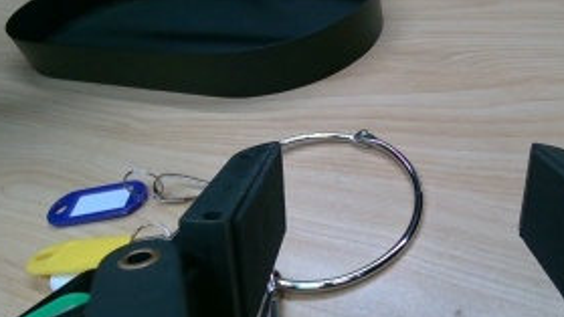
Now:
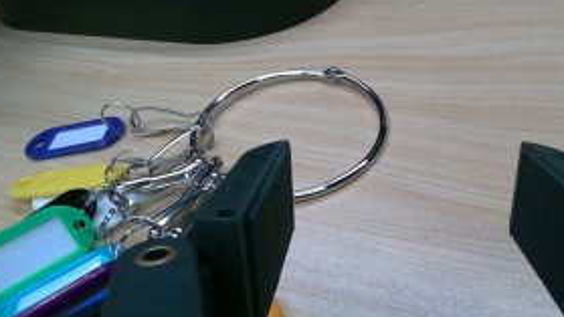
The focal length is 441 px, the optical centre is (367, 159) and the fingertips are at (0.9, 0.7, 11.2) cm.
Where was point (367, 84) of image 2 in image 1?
[400, 150]
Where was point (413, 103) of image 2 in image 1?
[450, 174]
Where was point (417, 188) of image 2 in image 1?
[457, 280]
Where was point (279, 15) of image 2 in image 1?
[308, 67]
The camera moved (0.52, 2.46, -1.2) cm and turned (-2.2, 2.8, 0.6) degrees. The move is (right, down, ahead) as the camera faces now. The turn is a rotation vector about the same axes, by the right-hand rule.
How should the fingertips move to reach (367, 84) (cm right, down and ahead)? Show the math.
In image 1: (400, 150)
Lens distortion: small
With the camera's turn undone = (400, 150) rotated by (2.2, -2.8, -0.6) degrees = (378, 133)
Shift in y = 133 - 84 = 49 px
Pixels from centre = 133 - 159 = -26 px
Depth = (focal length * move down - pixels from centre * move ahead) / shift = (441 * 2.46 - (-26) * (-1.2)) / 49 = (1084.86 - 31.2) / 49 = 1053.66 / 49 = 21.5 cm
Right of the camera = (x - centre x) * depth / focal length = (367 - 367) * 21.5 / 441 = 0.0 cm
Down from the camera = (y - centre y) * depth / focal length = (84 - 159) * 21.5 / 441 = -3.7 cm
From the fingertips = (right, down, depth) - fingertips = (0.0, -3.7, 21.5) - (0.9, 0.7, 11.2) = (-0.9, -4.4, 10.3) cm
Between the fingers? no
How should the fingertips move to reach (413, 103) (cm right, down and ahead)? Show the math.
In image 1: (450, 174)
Lens distortion: small
With the camera's turn undone = (450, 174) rotated by (2.2, -2.8, -0.6) degrees = (428, 156)
Shift in y = 156 - 103 = 53 px
Pixels from centre = 156 - 159 = -3 px
Depth = (focal length * move down - pixels from centre * move ahead) / shift = (441 * 2.46 - (-3) * (-1.2)) / 53 = (1084.86 - 3.6) / 53 = 1081.26 / 53 = 20.4 cm
Right of the camera = (x - centre x) * depth / focal length = (413 - 367) * 20.4 / 441 = 2.1 cm
Down from the camera = (y - centre y) * depth / focal length = (103 - 159) * 20.4 / 441 = -2.6 cm
From the fingertips = (right, down, depth) - fingertips = (2.1, -2.6, 20.4) - (0.9, 0.7, 11.2) = (1.2, -3.3, 9.2) cm
Between the fingers? no
